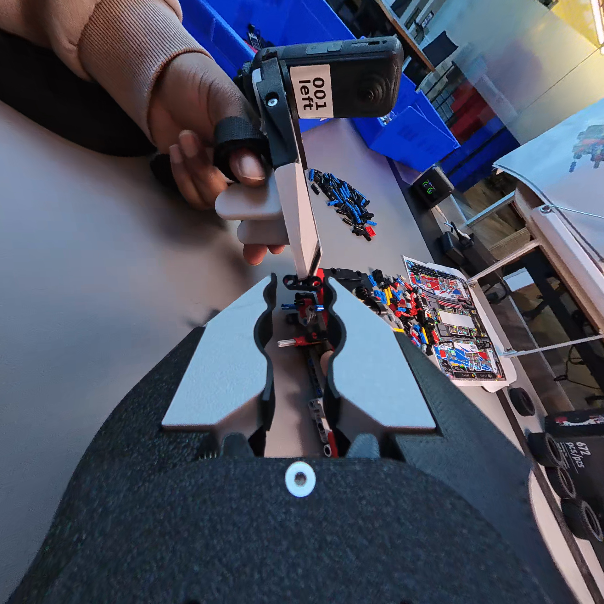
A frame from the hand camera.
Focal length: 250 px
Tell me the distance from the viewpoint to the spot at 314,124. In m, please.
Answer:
0.42 m
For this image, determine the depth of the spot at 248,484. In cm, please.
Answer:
5 cm
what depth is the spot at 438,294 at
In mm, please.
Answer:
415 mm
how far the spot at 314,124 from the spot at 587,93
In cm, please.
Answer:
464 cm
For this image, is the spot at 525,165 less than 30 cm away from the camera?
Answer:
no
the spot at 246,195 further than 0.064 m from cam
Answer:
yes
